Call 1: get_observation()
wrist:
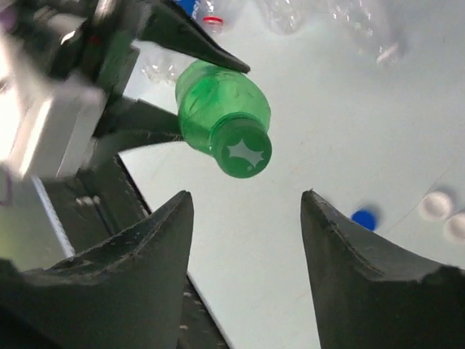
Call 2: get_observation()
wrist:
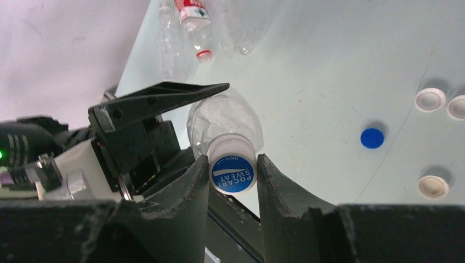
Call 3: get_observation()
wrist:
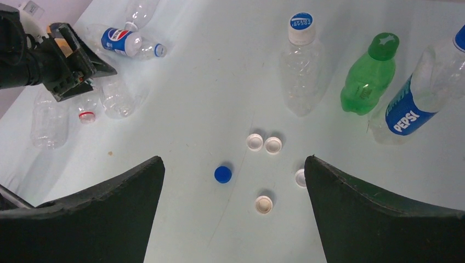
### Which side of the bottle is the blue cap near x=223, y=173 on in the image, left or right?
left

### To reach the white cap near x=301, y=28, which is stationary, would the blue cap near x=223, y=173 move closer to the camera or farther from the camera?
closer

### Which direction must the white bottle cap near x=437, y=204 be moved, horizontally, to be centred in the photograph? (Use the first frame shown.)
left

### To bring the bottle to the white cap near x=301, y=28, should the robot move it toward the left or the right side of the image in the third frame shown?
left

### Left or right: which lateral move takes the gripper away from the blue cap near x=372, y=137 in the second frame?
left

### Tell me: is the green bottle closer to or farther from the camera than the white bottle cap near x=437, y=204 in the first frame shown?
closer

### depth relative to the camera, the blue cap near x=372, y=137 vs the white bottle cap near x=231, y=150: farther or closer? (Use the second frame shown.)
farther

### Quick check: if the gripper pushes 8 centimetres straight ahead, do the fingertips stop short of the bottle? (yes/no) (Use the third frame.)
Yes

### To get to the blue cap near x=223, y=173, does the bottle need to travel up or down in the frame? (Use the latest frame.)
down

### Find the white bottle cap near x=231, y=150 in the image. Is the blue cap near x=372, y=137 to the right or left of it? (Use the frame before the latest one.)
right

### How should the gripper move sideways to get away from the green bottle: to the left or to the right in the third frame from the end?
right

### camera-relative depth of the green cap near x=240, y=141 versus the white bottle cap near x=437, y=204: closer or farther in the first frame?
closer

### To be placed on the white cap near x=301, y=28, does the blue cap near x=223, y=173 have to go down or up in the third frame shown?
up

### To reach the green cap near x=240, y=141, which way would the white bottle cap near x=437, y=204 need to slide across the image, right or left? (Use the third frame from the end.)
left

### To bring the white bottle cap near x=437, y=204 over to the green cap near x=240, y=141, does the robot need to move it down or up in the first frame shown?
up

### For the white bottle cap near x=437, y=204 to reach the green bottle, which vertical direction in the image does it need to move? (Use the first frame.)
up

